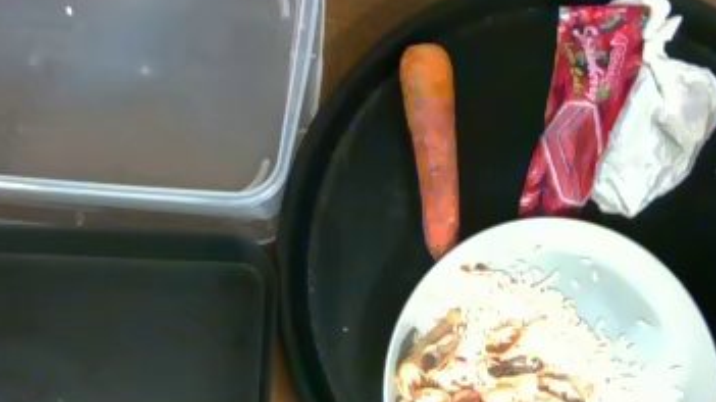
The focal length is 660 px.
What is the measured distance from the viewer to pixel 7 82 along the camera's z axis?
0.398 m

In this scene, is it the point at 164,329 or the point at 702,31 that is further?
the point at 702,31

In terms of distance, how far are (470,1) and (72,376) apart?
12.08 inches

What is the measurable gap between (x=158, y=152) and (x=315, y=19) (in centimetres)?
11.8

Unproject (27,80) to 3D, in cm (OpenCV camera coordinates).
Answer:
(-18.9, -6.9, 39.9)

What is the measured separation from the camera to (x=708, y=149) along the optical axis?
1.306 feet

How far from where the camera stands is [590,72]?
385mm

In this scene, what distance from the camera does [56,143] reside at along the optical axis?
15.38 inches

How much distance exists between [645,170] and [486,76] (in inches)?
4.38

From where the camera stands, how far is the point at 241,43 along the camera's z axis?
0.408 metres

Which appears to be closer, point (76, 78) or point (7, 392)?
point (7, 392)

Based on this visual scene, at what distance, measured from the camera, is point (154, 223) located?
0.362 metres

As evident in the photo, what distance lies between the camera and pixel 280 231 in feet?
1.199

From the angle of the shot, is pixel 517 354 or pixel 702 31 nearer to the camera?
pixel 517 354

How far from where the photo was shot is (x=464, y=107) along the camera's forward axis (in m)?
0.400

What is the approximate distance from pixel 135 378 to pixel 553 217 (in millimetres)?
248

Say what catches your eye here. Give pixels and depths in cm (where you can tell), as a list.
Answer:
- clear tub (29, 39)
- shallow black tray (7, 347): 36.1 cm
- carrot stick (429, 143): 37.1 cm
- round white plate (670, 319): 36.2 cm

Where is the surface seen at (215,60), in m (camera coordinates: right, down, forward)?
(-0.084, -0.084, 0.405)
